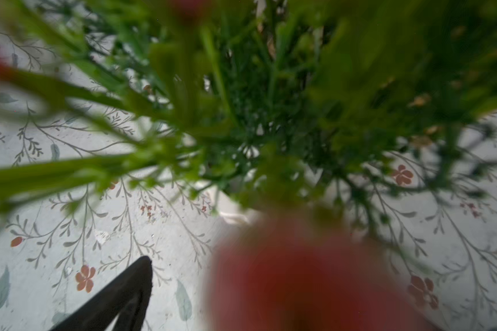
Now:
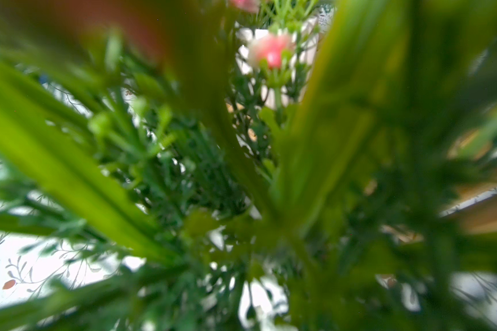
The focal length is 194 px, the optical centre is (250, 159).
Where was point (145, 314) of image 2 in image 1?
moved
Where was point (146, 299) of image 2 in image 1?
moved
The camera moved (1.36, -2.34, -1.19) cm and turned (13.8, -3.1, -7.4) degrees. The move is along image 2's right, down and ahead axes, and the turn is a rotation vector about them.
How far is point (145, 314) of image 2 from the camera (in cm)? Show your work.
In image 1: it moved, so can't triangulate
Estimated depth ≈ 6.4 cm
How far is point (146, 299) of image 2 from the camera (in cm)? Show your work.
In image 1: it moved, so can't triangulate
Estimated depth ≈ 6.7 cm
